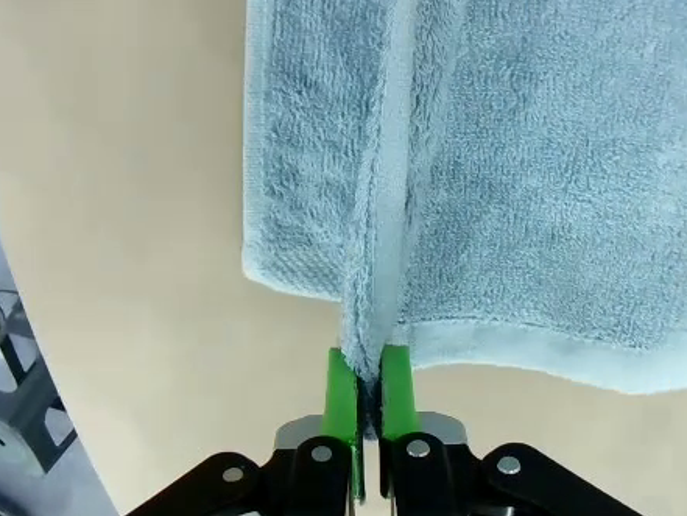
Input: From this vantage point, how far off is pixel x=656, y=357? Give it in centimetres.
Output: Looks like 18 cm.
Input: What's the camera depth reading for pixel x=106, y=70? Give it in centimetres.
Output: That's 16 cm.
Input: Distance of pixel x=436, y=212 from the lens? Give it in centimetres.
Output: Around 16 cm.
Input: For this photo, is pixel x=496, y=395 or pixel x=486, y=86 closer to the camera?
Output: Pixel x=486, y=86 sits closer.
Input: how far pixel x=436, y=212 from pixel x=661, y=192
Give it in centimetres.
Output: The distance is about 7 cm.
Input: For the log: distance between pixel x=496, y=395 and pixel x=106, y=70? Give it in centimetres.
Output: 18 cm or so.
